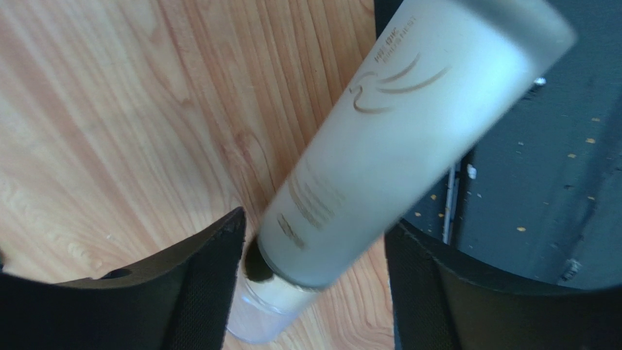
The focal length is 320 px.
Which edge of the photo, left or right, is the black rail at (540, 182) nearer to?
right
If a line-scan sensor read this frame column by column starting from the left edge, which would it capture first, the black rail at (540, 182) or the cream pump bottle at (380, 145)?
the cream pump bottle
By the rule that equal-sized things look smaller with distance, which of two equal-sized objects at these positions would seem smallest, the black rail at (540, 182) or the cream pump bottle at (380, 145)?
the black rail
